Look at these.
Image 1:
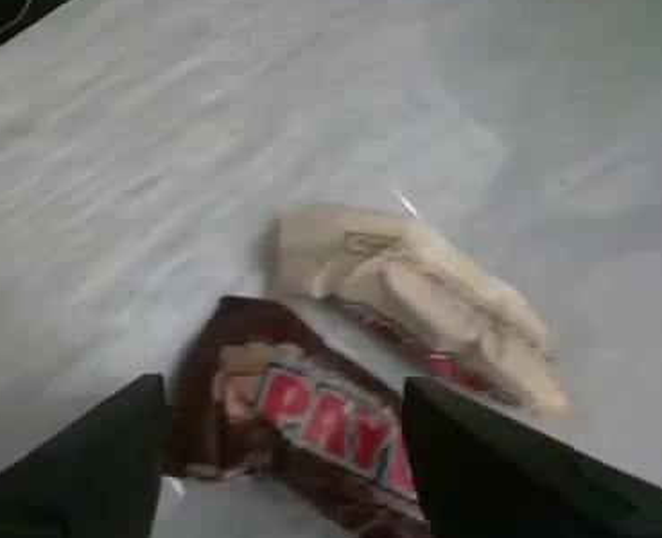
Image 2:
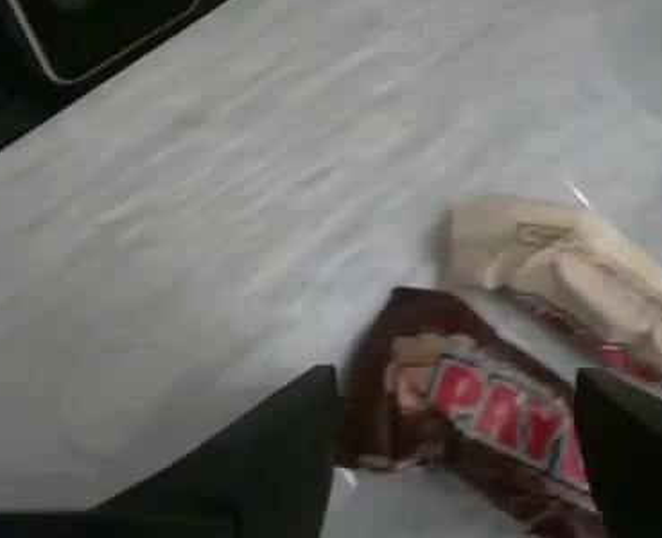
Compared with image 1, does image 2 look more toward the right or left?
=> left
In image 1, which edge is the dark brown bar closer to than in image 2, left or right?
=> left
